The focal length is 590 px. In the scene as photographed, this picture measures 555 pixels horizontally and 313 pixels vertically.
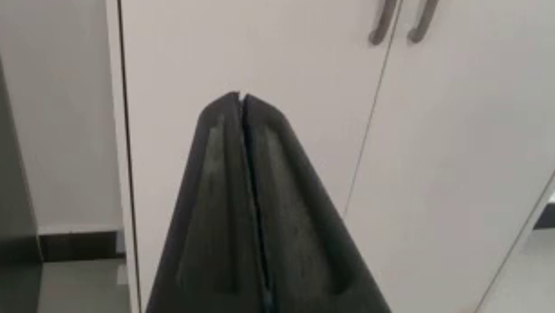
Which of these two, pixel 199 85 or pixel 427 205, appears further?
pixel 427 205

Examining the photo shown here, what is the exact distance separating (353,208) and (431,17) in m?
0.228

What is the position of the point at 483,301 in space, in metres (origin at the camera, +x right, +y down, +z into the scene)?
(0.264, 0.188, 0.812)

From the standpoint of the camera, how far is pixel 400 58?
538 mm

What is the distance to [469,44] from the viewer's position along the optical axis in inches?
21.43

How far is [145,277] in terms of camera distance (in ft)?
2.149

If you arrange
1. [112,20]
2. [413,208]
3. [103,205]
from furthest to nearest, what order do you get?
[103,205] → [413,208] → [112,20]

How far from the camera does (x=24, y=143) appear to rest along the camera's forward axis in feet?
2.686

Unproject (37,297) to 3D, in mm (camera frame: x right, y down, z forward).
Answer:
(-385, 227, 904)

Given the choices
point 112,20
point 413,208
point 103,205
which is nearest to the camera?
point 112,20

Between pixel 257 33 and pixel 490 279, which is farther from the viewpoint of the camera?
pixel 490 279

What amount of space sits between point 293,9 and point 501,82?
224 millimetres

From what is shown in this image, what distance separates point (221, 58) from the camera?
0.497 m

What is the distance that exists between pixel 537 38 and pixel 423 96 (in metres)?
0.108

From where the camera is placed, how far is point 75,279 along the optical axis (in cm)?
94.5

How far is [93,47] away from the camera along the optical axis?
745 mm

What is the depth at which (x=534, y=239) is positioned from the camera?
1.119 metres

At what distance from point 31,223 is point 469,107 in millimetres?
651

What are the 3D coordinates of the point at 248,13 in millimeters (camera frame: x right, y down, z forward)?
(-24, -116, 475)

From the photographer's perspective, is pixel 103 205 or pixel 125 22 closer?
pixel 125 22

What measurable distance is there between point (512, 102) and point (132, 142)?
367 mm

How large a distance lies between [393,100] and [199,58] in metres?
0.190

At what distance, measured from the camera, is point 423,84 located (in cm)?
56.3
